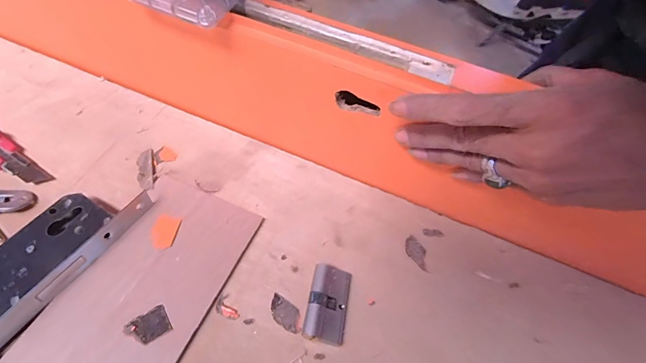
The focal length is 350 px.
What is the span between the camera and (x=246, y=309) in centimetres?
28.9

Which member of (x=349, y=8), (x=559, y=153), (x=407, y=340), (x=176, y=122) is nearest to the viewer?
(x=559, y=153)

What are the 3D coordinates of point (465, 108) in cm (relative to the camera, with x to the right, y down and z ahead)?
(8.5, -4.4, 22.0)

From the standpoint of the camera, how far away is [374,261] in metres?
0.33

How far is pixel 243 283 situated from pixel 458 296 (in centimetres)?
19.0

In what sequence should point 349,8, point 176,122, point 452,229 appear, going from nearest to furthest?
point 452,229
point 176,122
point 349,8

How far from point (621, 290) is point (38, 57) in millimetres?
698

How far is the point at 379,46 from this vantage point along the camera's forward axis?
0.28m

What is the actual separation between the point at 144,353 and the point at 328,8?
7.429 feet

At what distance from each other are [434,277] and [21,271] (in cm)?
34.4

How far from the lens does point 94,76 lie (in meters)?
0.42

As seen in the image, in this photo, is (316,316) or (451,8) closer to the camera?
(316,316)

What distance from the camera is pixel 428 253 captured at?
0.34 metres

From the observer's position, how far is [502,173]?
25.5 cm

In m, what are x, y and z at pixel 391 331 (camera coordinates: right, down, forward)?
(0.054, 0.122, 0.294)

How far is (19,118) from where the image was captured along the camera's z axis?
0.37m

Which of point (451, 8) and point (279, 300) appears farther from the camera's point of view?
point (451, 8)

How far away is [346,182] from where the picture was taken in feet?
1.25

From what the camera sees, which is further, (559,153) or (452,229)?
(452,229)

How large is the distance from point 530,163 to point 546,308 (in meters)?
0.16

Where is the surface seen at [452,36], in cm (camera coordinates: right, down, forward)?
(77.9, -88.6, 220.1)

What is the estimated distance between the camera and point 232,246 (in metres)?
0.32

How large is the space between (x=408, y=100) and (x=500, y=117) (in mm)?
56
